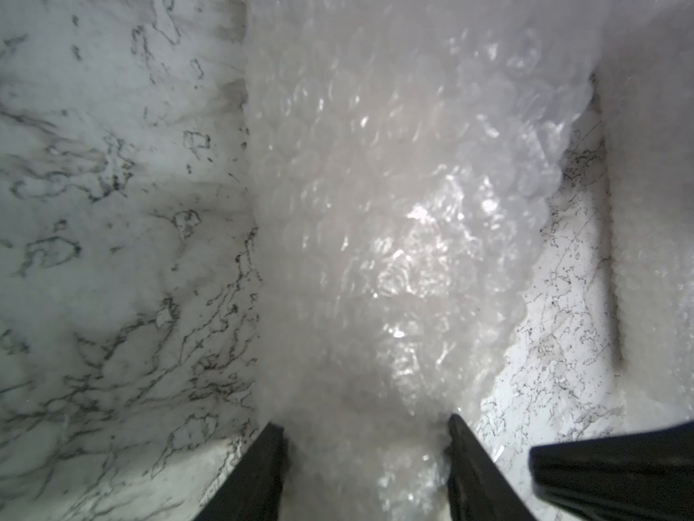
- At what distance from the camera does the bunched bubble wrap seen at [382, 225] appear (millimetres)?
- 66 millimetres
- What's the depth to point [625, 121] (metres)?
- 0.185 metres
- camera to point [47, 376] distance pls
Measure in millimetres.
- 91 millimetres
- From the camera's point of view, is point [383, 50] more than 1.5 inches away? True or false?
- True
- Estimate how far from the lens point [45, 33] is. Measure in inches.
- 3.4 inches
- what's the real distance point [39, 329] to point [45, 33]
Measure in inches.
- 3.2 inches
